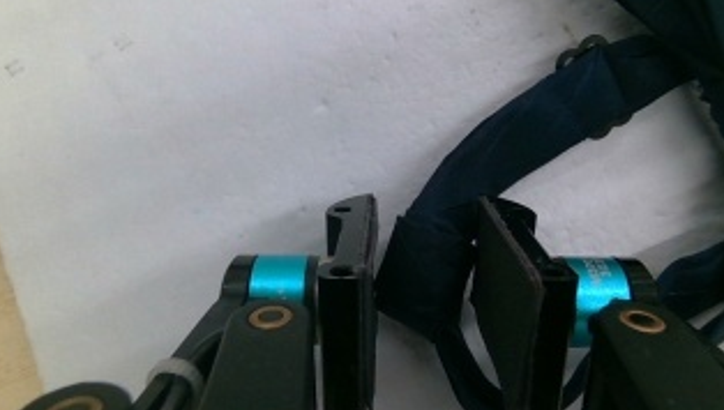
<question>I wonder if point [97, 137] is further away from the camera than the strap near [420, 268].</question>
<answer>yes</answer>
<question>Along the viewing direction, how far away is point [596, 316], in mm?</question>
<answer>around 69 mm</answer>
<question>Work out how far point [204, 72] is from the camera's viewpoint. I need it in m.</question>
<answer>around 0.125 m</answer>
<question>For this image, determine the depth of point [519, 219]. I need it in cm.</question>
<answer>around 8.7 cm</answer>
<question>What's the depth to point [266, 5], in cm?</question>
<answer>around 12.6 cm</answer>
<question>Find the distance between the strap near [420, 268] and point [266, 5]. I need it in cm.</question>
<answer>around 7.9 cm</answer>
